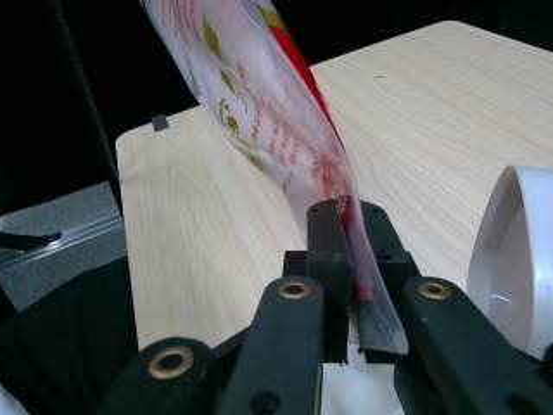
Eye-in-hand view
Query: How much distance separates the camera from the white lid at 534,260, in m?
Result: roughly 0.08 m
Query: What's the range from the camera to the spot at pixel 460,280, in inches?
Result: roughly 11 in
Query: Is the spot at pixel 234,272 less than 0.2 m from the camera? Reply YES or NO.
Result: NO
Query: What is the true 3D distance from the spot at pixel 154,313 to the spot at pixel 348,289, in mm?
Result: roughly 274 mm
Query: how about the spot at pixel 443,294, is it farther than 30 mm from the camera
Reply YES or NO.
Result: YES
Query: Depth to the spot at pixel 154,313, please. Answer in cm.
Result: roughly 32 cm
